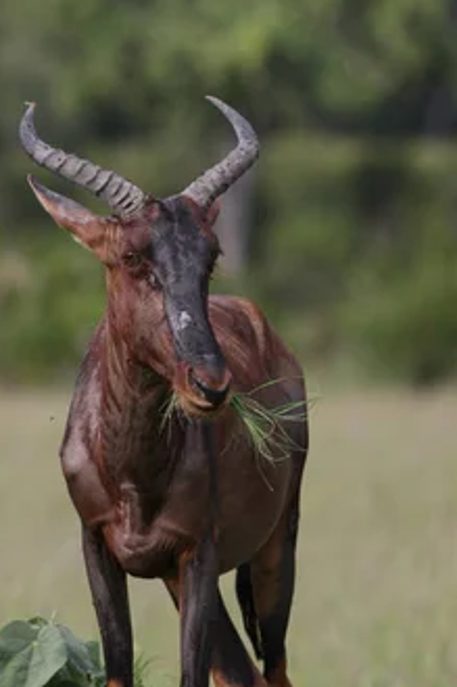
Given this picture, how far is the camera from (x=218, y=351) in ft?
45.6

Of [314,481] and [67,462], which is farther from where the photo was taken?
[314,481]

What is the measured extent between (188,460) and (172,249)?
1.05 meters

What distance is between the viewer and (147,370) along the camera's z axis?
14.8 m

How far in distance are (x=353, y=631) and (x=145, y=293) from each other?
16034 mm

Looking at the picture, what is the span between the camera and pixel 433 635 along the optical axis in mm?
28981

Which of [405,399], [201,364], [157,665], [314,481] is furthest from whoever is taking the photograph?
[405,399]

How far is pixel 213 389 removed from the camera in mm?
13656

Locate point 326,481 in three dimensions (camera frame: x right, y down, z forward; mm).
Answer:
(1015, 1426, 45967)

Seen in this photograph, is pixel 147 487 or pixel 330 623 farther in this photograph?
pixel 330 623

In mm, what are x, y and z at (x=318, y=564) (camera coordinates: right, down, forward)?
(733, 1806, 36244)

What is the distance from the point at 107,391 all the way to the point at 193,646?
2.99ft

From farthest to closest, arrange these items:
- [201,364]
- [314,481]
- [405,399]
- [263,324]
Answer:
1. [405,399]
2. [314,481]
3. [263,324]
4. [201,364]

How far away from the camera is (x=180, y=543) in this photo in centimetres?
1503

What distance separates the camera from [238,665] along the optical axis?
16525 mm

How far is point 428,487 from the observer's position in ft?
150

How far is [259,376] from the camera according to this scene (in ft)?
54.2

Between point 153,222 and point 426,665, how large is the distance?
12.5 m

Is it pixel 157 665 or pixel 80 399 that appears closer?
pixel 80 399

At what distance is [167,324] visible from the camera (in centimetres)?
1411

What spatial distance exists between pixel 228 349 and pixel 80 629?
13.4 meters

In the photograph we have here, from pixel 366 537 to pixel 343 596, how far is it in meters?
5.67

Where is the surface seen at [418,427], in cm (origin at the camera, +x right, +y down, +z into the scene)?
(237, 104, 5538)
